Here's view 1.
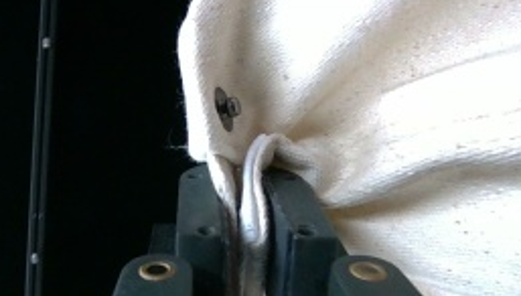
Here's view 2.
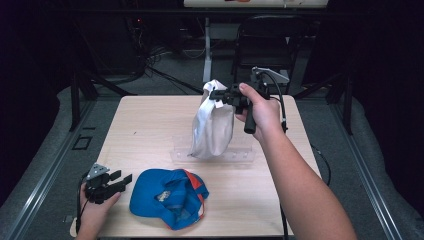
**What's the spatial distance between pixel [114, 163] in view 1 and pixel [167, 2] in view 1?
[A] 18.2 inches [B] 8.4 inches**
A

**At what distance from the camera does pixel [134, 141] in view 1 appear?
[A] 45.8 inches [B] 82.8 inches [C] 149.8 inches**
A

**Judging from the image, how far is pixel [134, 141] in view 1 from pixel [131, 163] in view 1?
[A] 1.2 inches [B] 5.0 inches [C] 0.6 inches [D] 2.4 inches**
D

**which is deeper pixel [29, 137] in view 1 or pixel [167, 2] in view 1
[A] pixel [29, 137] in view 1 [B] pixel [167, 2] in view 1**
B

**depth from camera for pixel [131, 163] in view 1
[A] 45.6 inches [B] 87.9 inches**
A

